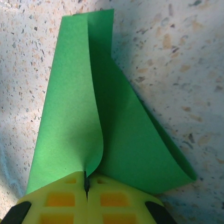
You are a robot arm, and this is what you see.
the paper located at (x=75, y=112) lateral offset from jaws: 0.6 centimeters to the left.
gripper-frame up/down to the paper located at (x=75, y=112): 3.6 centimeters up.
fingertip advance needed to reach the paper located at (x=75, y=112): 0.7 centimeters.
